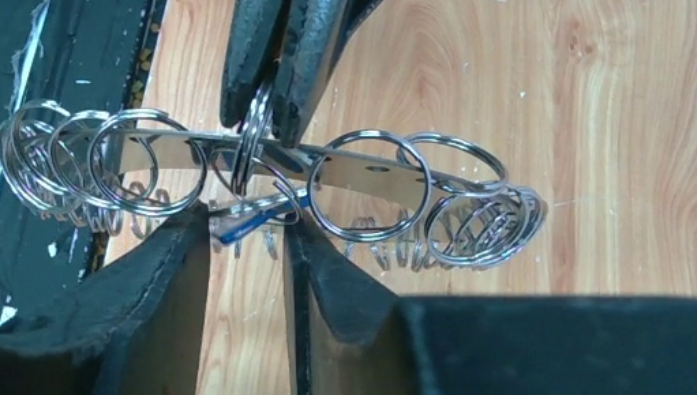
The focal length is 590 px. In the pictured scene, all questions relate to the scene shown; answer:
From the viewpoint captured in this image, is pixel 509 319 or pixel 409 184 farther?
pixel 409 184

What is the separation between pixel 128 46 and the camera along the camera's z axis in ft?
1.16

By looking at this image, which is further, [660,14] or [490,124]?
[660,14]

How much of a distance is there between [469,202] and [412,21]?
24.1 centimetres

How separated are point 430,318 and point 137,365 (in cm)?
5.1

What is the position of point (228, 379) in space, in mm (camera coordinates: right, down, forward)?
(-67, 100, 324)

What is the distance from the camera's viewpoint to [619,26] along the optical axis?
40.9 centimetres

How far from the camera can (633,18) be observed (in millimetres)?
412

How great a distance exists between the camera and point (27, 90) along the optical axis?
1.096ft

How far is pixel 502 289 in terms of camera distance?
360mm

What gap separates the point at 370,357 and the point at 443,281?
0.32 meters

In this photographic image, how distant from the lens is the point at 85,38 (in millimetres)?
347

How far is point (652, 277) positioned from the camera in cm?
37.6

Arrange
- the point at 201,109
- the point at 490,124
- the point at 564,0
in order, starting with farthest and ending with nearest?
the point at 564,0, the point at 490,124, the point at 201,109

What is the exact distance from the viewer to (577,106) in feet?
1.28

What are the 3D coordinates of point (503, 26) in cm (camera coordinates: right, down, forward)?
(10.1, -11.4, 39.5)

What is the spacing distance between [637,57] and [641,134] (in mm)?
53
